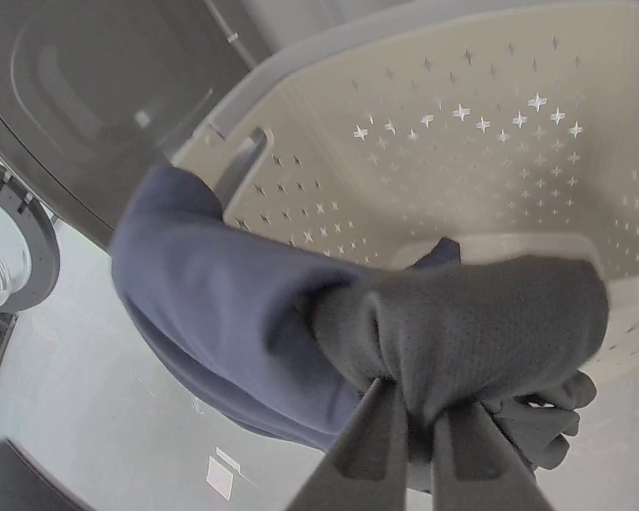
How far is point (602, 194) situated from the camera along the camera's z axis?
24.2 cm

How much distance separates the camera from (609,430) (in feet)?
0.71

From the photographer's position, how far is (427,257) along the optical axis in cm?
46.2

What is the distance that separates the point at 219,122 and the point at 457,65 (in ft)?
0.73

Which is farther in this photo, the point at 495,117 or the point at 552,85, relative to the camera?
the point at 495,117

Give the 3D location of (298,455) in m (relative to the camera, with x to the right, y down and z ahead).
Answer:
(-0.046, 0.296, 0.426)

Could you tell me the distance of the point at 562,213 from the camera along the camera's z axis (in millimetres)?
318

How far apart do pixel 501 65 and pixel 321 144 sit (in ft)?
0.70

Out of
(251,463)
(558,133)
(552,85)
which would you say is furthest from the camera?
(251,463)

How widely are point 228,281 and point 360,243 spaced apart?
0.32m

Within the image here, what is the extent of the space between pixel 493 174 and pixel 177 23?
20.74 inches

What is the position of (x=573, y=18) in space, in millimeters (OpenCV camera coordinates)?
(191, -189, 134)

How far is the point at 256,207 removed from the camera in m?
0.30

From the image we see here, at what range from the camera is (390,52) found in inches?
9.30

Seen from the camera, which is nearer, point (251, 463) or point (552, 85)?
point (552, 85)

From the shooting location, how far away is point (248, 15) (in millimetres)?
529

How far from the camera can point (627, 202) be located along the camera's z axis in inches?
7.66

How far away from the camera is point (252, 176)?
0.946 ft

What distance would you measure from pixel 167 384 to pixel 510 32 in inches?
33.50

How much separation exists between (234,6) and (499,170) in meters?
0.58

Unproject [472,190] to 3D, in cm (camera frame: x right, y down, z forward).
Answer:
(19.8, -8.3, 35.4)

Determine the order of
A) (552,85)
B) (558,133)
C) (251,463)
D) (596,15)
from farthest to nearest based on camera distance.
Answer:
(251,463) > (558,133) > (552,85) > (596,15)
